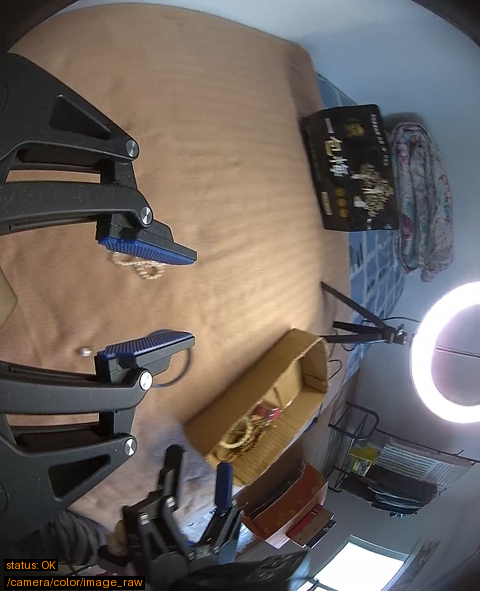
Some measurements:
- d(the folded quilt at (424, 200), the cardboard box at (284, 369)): 983 mm
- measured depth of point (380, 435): 1564 mm
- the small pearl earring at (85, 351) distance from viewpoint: 177 mm
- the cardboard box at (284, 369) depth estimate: 298 mm
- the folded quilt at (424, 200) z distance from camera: 704 mm
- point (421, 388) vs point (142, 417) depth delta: 73 mm
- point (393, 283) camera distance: 1028 mm
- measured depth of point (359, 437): 1429 mm
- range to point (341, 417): 1697 mm
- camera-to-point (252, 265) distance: 310 mm
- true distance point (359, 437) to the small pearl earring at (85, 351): 1982 mm
